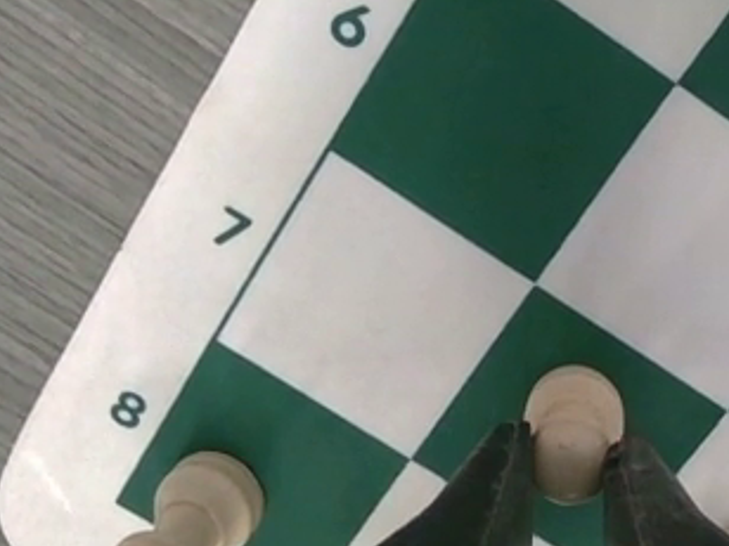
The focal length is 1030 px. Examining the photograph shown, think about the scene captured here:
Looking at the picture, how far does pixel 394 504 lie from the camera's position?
0.174 meters

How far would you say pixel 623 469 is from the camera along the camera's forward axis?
118mm

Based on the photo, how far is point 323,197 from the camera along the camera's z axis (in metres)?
0.162

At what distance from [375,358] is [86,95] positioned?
0.059m

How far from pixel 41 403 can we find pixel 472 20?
97 mm

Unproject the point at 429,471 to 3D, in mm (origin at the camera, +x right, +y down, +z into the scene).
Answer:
(11, 33, 170)

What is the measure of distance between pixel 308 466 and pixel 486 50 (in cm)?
7.5

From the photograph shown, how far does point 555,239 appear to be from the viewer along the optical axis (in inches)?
6.06

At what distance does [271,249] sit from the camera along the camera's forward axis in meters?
0.166

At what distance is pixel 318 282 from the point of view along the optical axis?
166 millimetres

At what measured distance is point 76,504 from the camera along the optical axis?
18.9 centimetres

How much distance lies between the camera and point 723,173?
14.5 cm

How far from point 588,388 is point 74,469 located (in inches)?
3.56

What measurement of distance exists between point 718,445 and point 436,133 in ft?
0.218

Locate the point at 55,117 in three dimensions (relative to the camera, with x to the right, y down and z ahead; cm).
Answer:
(-4.5, -2.3, 17.0)

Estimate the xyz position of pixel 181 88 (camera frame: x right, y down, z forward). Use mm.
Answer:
(-26, -27, 163)

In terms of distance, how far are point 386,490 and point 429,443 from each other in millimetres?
12

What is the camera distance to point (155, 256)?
171 mm
